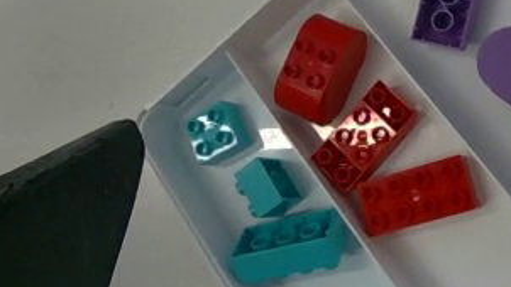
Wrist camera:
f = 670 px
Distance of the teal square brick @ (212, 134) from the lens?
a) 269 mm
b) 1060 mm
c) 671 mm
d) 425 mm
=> d)
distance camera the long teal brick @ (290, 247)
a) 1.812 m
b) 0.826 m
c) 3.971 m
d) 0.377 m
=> d)
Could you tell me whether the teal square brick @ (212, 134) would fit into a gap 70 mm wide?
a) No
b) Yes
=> b)
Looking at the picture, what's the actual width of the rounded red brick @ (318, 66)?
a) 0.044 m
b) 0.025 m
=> a)
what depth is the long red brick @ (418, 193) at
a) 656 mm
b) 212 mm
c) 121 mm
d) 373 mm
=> d)
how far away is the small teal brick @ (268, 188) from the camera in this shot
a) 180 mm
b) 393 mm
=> b)
